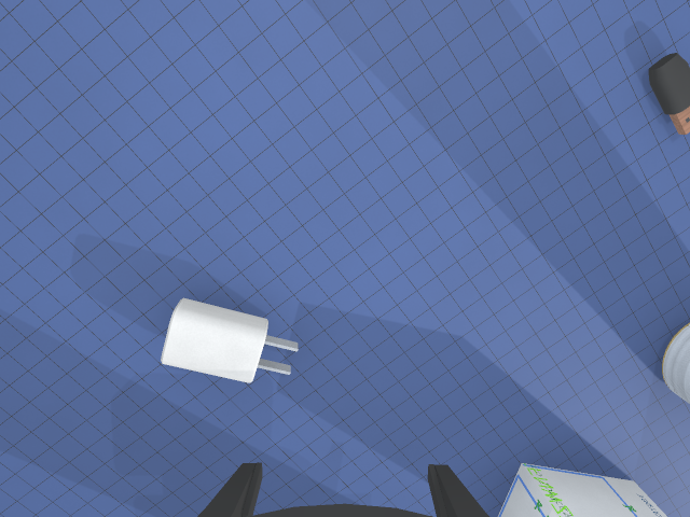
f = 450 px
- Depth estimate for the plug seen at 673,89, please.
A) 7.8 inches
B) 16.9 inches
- A
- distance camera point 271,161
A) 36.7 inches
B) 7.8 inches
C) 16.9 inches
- B
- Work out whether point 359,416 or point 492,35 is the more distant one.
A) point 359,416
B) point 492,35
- A
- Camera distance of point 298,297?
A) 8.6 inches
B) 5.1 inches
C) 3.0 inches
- A
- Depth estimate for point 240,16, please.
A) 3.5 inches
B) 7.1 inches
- B
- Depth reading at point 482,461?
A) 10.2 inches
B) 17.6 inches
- A
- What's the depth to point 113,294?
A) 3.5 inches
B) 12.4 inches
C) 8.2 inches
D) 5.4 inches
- C
